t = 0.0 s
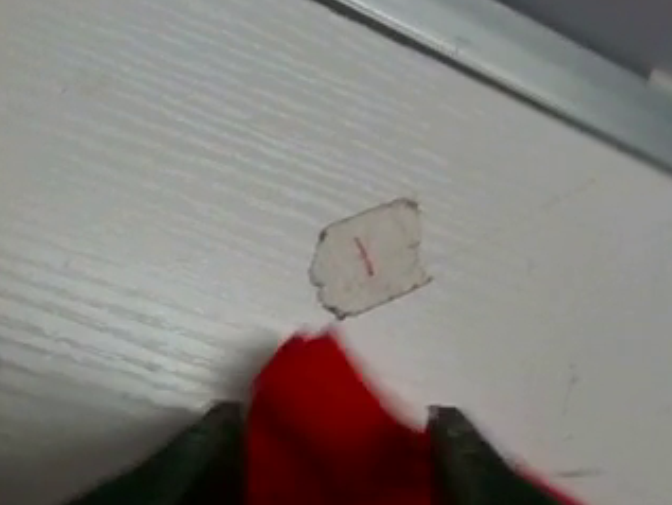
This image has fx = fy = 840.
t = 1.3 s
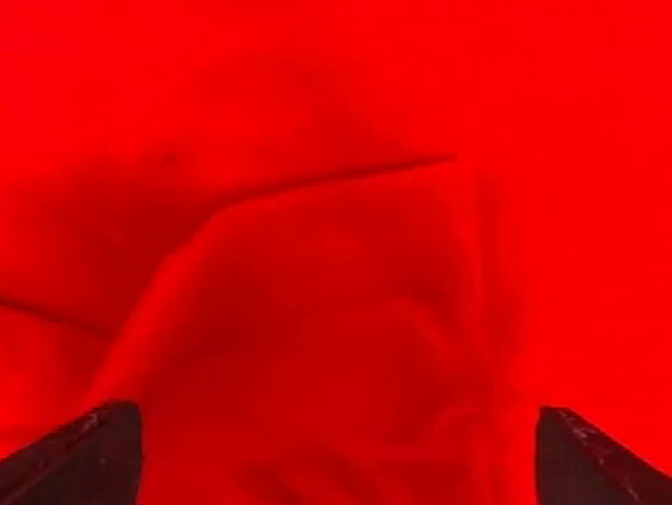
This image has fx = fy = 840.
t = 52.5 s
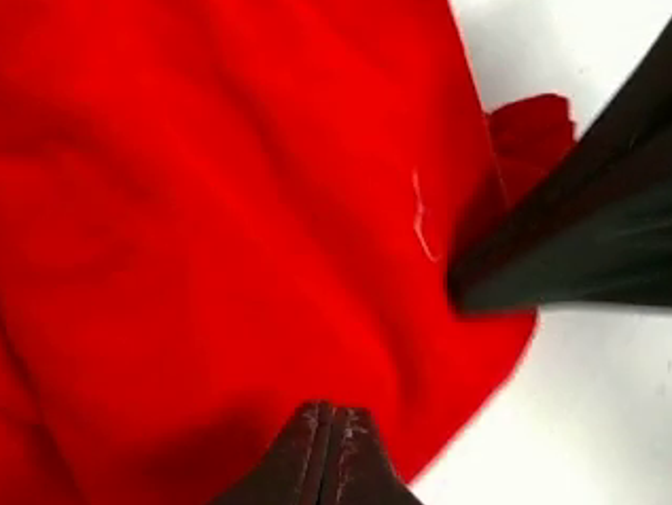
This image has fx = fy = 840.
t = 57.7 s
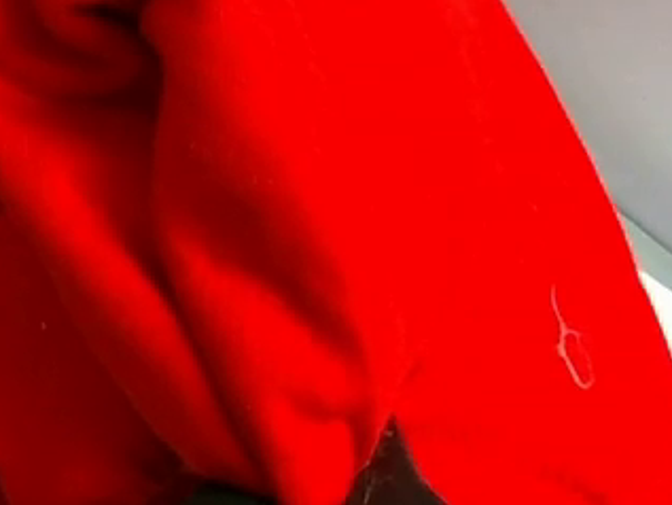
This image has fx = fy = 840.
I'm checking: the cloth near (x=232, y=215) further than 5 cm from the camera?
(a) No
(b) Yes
(b) Yes
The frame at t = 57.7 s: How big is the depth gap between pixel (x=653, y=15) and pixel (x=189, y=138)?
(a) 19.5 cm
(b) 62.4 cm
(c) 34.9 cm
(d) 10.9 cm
(a) 19.5 cm
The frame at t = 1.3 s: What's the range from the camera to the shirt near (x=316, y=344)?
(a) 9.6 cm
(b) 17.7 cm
(b) 17.7 cm
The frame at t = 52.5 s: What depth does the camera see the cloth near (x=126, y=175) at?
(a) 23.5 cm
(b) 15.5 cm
(b) 15.5 cm
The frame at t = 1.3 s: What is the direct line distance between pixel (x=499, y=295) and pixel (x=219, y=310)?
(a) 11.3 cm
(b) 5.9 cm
(b) 5.9 cm
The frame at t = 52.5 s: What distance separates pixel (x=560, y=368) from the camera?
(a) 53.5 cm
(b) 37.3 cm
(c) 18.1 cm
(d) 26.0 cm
(b) 37.3 cm
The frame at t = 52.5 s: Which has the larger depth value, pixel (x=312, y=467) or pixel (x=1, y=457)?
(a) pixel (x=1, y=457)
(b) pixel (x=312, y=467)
(a) pixel (x=1, y=457)
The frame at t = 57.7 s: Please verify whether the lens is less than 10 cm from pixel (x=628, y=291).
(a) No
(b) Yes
(a) No
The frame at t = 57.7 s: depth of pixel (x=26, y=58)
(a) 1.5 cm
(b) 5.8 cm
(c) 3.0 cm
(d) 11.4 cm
(d) 11.4 cm
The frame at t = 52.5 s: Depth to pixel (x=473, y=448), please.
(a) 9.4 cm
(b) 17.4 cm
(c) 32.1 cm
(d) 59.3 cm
(c) 32.1 cm
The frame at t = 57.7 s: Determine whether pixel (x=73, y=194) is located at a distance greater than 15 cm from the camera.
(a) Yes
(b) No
(b) No
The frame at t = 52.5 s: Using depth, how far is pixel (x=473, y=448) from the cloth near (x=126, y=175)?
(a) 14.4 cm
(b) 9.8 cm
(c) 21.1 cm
(c) 21.1 cm
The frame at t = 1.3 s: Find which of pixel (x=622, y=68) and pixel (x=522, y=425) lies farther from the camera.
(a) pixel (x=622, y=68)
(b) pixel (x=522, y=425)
(b) pixel (x=522, y=425)
